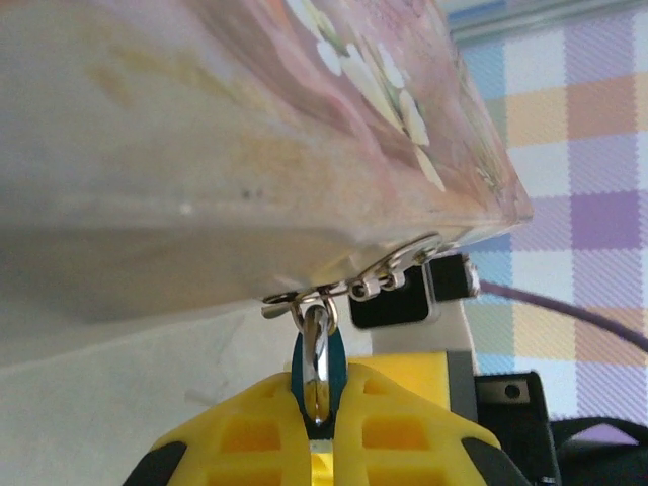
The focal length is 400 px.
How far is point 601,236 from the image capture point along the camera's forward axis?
610mm

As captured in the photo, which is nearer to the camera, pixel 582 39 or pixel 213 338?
pixel 213 338

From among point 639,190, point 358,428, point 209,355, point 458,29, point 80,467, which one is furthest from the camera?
point 458,29

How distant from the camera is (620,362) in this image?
598 millimetres

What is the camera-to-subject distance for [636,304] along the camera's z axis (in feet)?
1.935

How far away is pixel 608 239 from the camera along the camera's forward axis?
606 mm

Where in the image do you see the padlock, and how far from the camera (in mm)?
[302,362], 80 mm

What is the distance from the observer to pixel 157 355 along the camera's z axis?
0.200m

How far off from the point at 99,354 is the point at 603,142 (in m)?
0.725

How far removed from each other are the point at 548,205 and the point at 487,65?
0.263m

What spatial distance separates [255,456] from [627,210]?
0.724 m

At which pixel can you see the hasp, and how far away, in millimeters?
[305,300], 76 millimeters

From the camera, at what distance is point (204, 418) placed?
0.228ft

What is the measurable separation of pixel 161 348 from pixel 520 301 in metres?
0.602

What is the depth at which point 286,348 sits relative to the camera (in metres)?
0.310

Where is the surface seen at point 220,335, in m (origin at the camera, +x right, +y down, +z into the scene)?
(-0.060, 0.056, 0.242)

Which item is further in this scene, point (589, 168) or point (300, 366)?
point (589, 168)

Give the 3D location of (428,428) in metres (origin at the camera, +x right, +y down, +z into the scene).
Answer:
(0.018, 0.031, 0.066)

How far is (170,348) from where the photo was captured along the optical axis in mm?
207
